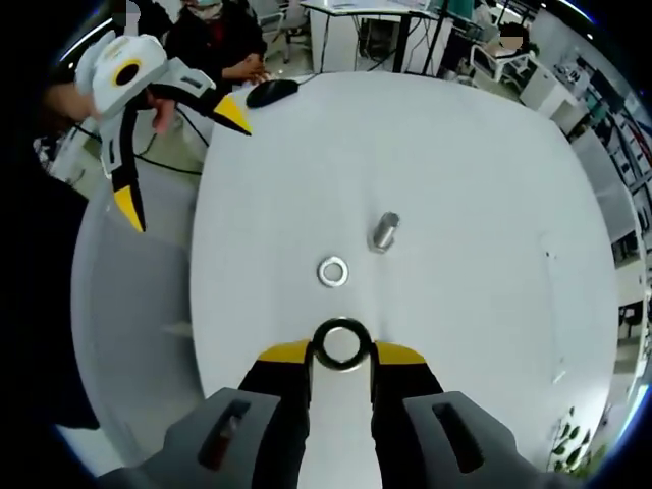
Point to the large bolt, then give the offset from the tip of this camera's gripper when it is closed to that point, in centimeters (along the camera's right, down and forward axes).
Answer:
(384, 231), offset (4.7, -7.9, 8.7)

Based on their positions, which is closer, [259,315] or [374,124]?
[259,315]

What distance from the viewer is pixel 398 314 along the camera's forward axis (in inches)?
9.26

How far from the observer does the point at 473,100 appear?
365 millimetres

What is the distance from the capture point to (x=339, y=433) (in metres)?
0.192

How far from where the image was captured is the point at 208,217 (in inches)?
10.78

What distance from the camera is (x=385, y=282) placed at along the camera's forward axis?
0.246 metres

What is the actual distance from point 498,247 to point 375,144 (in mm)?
249

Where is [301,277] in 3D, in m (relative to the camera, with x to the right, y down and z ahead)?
(-0.038, 0.034, 0.249)

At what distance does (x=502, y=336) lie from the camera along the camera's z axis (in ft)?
0.718

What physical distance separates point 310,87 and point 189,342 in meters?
0.512

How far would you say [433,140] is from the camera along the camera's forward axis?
1.023 feet

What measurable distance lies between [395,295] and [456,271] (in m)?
0.091

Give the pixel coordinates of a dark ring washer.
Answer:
(340, 324)

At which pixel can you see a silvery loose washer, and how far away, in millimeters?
(323, 268), 250 millimeters

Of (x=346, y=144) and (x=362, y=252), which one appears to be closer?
(x=362, y=252)

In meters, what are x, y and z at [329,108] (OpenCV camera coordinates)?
(-0.008, -0.255, 0.334)

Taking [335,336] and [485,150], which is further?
[485,150]

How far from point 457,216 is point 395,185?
101 millimetres

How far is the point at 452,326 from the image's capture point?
228mm
